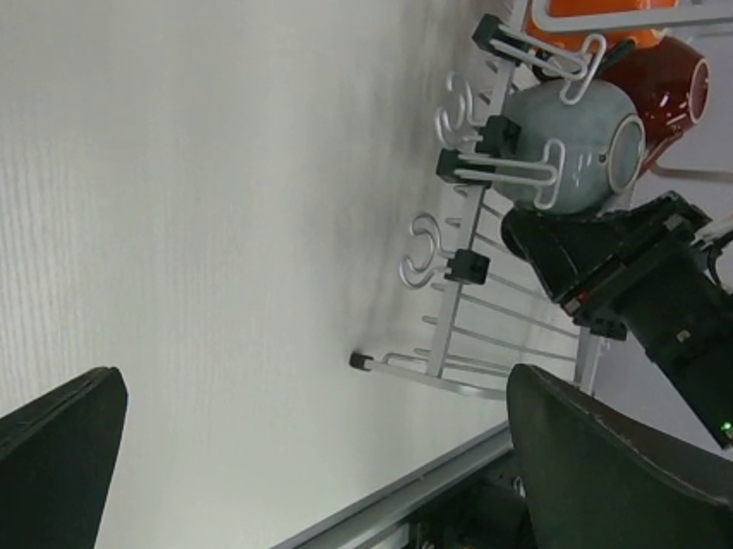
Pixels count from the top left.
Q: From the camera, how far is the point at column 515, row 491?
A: Around 69.8 cm
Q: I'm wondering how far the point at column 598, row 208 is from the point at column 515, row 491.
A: Around 34.6 cm
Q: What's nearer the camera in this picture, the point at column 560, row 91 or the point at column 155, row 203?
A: The point at column 155, row 203
